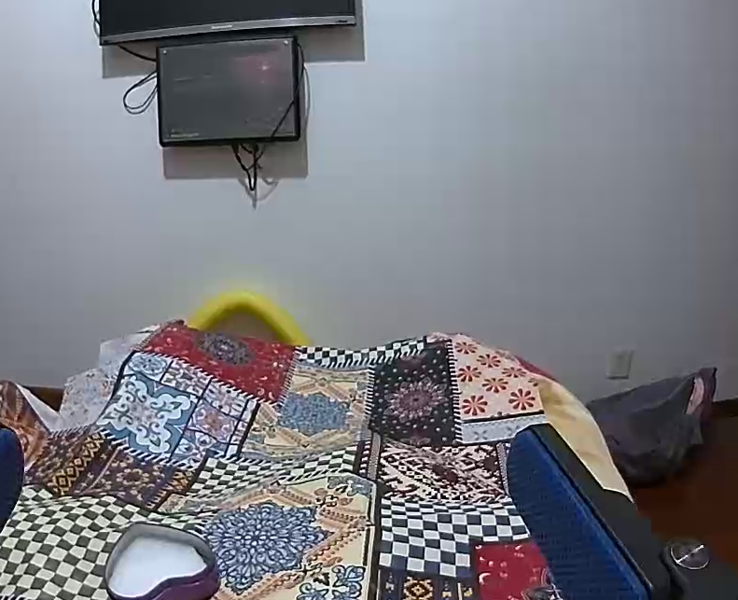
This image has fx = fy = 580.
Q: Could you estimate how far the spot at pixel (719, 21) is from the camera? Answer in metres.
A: It's 1.53 meters away.
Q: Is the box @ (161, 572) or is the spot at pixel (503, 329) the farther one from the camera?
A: The spot at pixel (503, 329) sits farther back.
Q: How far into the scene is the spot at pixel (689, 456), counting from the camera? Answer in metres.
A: Roughly 1.67 meters from the viewpoint.
